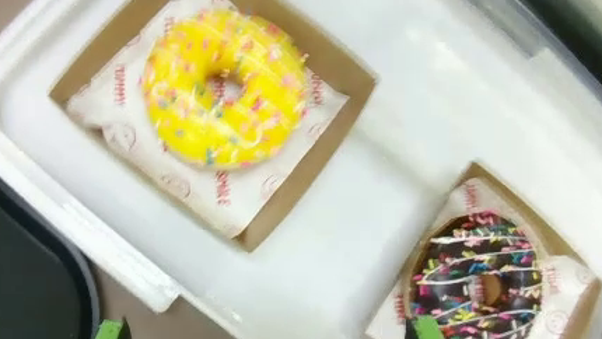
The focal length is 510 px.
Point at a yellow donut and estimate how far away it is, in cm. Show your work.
Position in the image: (221, 135)
Opposite edges: (143, 89), (305, 89)
Span in the image = 305 − 143 = 162 px
Actual span ≈ 8.8 cm
Depth = focal length × actual span ÷ span in the image = 510 × 8.8 ÷ 162 = 27.7 cm
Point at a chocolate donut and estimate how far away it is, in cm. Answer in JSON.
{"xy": [476, 280], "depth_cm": 26.0}
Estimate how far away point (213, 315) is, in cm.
25.9
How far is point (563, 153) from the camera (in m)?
0.33
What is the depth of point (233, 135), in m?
0.26
